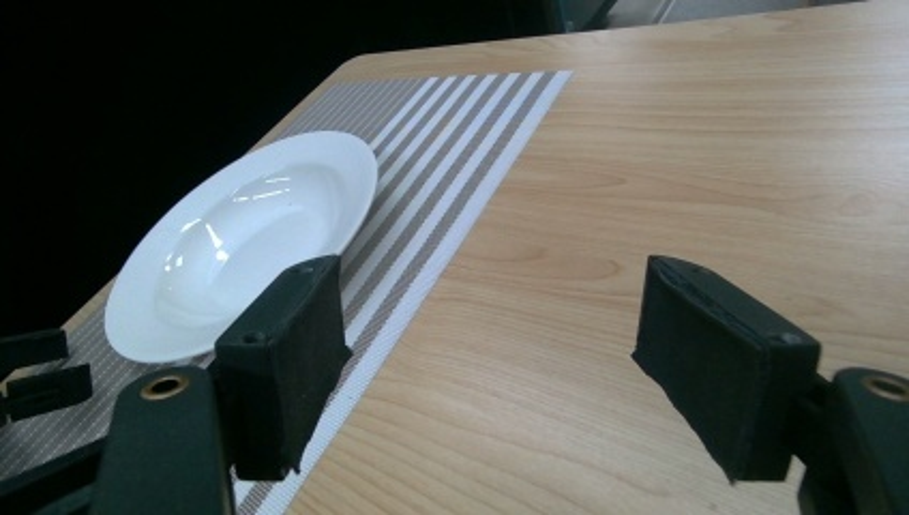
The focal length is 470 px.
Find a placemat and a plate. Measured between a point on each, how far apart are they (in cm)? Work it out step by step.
Placemat: pixel (446, 127), depth ≈ 38.5 cm
Plate: pixel (273, 215), depth ≈ 37.3 cm
Gap across the image ≈ 15.7 cm
Depth gap = 38.5 - 37.3 = 1.2 cm
Distance = √(gap across the image² + depth gap²) = √(15.7² + 1.2²) = 15.7 cm
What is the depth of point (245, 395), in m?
0.068
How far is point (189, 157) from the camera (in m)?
0.884
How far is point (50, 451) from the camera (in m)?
0.295
